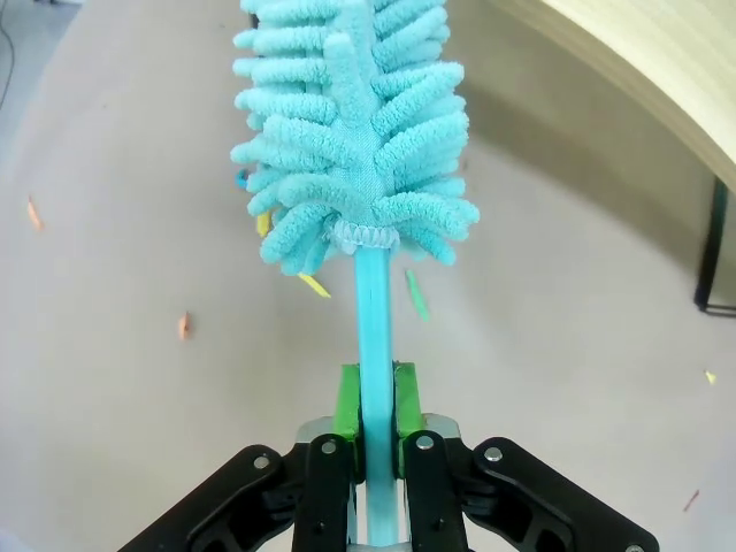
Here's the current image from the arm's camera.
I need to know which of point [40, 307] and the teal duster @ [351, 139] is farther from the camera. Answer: point [40, 307]
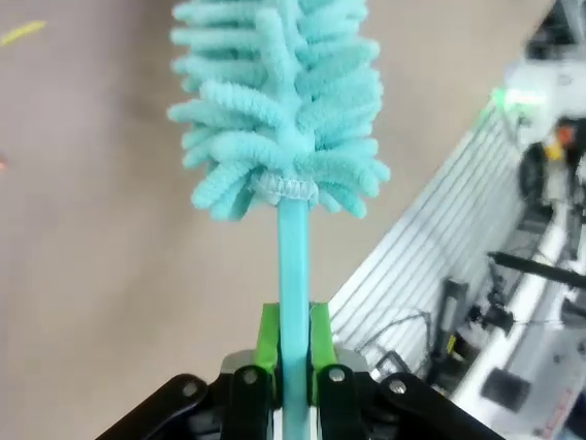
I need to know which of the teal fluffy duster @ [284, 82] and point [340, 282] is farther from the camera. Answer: point [340, 282]
